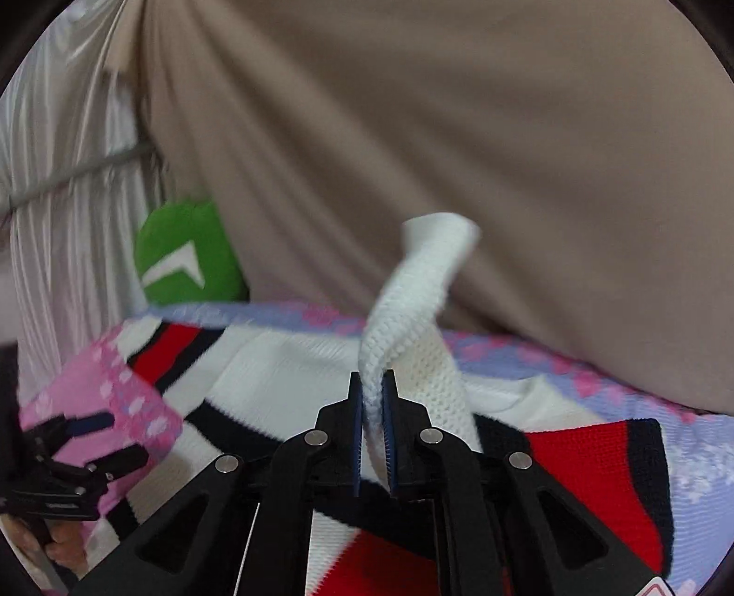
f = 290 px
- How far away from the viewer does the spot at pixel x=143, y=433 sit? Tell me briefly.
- Approximately 26.3 cm.
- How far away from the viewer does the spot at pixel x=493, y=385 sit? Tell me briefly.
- Approximately 26.2 cm.
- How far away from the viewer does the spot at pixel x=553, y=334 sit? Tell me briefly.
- Approximately 25.6 cm.
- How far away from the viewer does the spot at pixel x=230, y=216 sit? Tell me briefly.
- Approximately 49.2 cm.
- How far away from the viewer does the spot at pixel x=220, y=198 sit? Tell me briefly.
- Approximately 47.7 cm.
